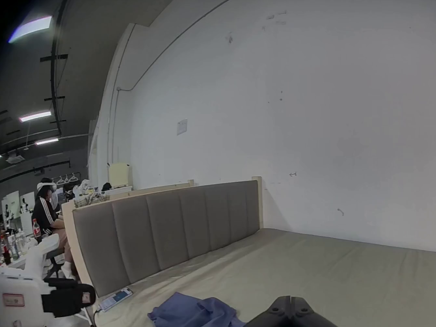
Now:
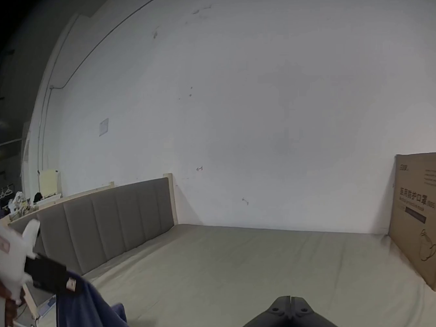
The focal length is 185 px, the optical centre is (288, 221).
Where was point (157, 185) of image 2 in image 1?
[246, 187]
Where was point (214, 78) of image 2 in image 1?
[306, 82]
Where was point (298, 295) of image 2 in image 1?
[412, 316]
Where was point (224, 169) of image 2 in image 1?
[320, 176]
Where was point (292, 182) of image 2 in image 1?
[391, 196]
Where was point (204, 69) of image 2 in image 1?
[293, 73]
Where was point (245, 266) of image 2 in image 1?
[352, 281]
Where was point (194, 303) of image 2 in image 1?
hidden
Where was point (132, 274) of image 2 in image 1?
[224, 279]
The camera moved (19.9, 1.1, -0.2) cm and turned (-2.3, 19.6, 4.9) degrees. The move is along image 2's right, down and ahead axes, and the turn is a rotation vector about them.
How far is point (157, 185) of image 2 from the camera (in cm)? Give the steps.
Same point in image 1: (246, 187)
Lens distortion: too large to triangulate
Depth ≈ 102.5 cm
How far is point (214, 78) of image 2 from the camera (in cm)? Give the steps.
Same point in image 1: (306, 82)
Lens distortion: too large to triangulate
Depth ≈ 93.2 cm
